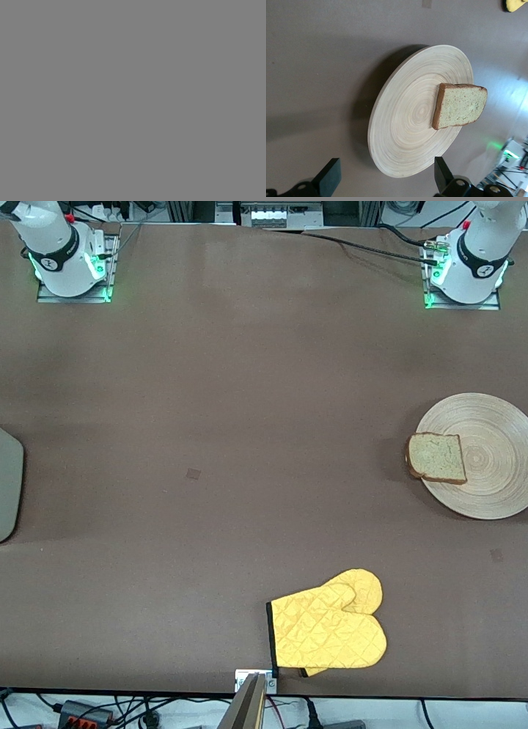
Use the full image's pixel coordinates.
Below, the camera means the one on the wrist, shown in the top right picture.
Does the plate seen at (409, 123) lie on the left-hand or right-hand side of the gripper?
Right
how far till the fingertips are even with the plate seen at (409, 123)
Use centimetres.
Approx. 18.3 centimetres
